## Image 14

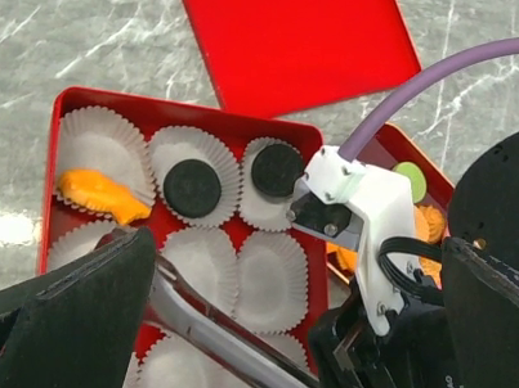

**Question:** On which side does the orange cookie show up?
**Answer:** left

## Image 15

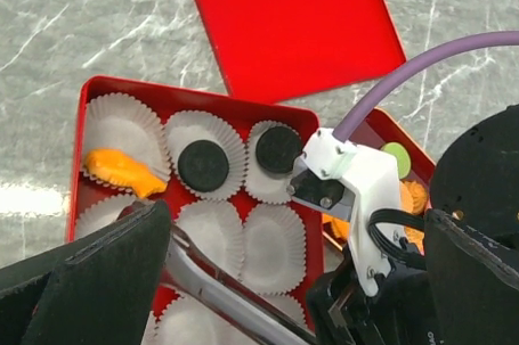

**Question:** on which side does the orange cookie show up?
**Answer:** left

